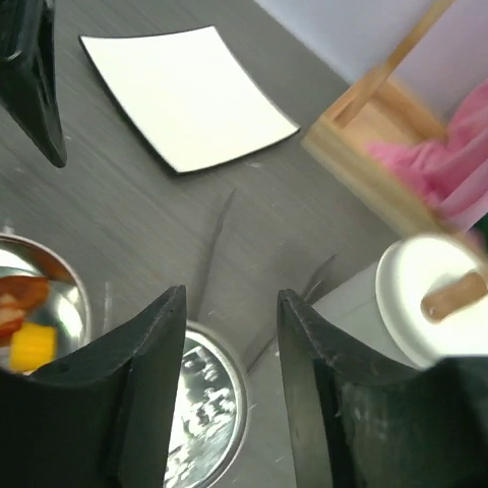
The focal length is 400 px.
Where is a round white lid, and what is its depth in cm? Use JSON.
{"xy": [423, 263], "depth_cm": 30.4}
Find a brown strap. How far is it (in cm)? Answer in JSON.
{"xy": [439, 304], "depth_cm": 28.5}
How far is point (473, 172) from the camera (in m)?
0.502
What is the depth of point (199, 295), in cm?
39.4
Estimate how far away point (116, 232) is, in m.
0.389
